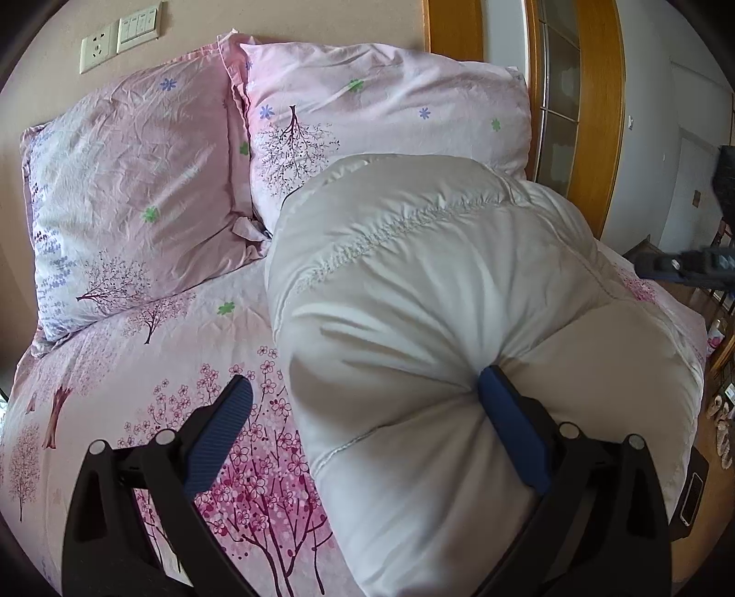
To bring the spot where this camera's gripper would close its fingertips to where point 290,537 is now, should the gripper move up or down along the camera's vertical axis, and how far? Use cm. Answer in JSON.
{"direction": "down", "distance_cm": 11.6}

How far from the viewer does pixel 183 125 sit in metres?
0.280

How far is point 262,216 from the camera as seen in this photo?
401 millimetres

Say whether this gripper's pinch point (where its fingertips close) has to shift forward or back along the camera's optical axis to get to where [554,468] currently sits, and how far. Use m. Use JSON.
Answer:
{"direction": "back", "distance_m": 0.073}

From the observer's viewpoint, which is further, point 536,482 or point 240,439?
point 240,439

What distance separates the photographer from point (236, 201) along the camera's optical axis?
38.7cm

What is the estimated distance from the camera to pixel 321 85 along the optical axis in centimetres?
30.2

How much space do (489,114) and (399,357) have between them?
458 millimetres

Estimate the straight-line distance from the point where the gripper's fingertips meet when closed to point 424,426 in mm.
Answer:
40

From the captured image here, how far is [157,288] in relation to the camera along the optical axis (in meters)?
0.316

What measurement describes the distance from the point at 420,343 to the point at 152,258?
1.205 ft

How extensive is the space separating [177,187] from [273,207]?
0.147 m

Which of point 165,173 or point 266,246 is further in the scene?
point 266,246

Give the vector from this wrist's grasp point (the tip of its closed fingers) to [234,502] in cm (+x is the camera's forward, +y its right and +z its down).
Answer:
(1.7, -9.2, 10.4)

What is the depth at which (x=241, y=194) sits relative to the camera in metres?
0.385

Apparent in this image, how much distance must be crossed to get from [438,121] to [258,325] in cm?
37.5

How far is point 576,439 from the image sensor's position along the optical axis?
6.1cm

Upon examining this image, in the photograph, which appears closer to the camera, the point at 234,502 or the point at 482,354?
the point at 482,354

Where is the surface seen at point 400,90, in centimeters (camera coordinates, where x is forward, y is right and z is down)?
(32.5, 5.1, -30.8)

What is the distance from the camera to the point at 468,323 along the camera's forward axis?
0.119 meters

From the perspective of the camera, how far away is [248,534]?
0.130 meters

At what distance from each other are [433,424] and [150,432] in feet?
0.801

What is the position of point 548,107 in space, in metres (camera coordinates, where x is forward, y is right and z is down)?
(0.952, 0.920, -0.992)

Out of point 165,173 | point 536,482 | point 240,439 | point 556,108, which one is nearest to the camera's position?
point 536,482

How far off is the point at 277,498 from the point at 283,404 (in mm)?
81

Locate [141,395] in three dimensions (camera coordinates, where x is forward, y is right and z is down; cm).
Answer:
(21.3, -23.0, 9.4)

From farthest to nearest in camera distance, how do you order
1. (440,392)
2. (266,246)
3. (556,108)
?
(556,108)
(266,246)
(440,392)
